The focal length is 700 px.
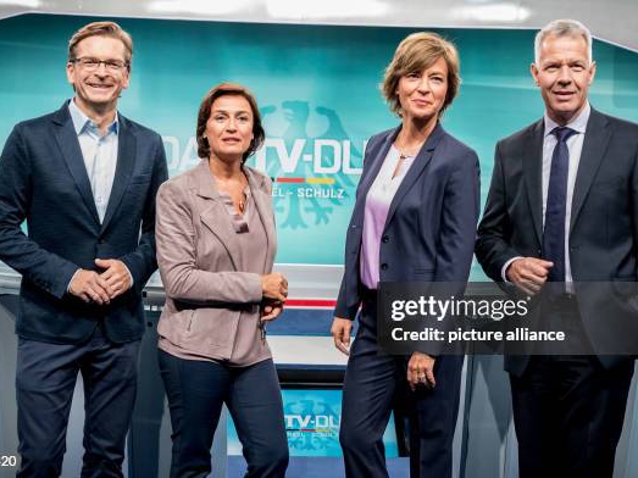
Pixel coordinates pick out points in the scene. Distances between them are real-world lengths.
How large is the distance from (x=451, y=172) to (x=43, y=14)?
15.6 ft

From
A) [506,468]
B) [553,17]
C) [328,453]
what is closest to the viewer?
[506,468]

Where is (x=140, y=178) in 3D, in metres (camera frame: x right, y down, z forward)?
(-0.54, -0.18, 2.13)

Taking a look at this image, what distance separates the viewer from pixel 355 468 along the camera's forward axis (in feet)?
6.84

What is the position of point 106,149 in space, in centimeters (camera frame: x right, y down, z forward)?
(-64, -27, 212)

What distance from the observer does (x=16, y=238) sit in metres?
2.05

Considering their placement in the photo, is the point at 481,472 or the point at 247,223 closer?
the point at 247,223

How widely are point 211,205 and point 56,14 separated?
4.14 m

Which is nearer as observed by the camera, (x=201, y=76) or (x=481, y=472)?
(x=481, y=472)

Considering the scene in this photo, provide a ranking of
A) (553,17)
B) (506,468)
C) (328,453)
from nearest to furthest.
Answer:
(506,468) → (328,453) → (553,17)

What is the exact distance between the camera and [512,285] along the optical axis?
210 centimetres

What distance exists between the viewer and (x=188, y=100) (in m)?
5.73

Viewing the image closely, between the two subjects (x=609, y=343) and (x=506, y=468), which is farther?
(x=506, y=468)

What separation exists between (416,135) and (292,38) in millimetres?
3950

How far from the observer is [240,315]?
2.02 m

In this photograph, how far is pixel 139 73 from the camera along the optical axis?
5700 mm

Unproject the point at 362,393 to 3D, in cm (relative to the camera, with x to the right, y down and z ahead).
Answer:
(13, 45, 206)

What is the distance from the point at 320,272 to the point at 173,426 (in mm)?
3862

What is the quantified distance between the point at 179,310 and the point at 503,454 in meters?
1.37

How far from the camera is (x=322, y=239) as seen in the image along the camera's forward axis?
19.2 ft

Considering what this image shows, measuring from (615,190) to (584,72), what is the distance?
34 centimetres

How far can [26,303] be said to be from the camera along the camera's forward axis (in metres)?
2.12

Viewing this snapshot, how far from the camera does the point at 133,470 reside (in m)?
2.55
